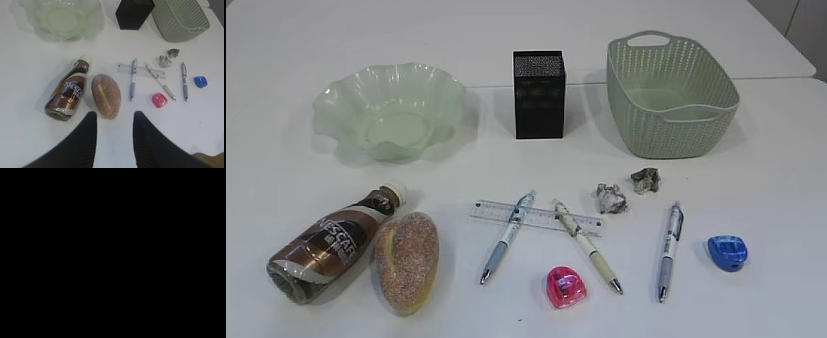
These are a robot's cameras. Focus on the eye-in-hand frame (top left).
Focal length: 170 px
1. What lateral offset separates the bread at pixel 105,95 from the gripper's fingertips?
Left by 1.8 cm
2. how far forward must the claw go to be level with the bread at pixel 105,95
24.4 cm
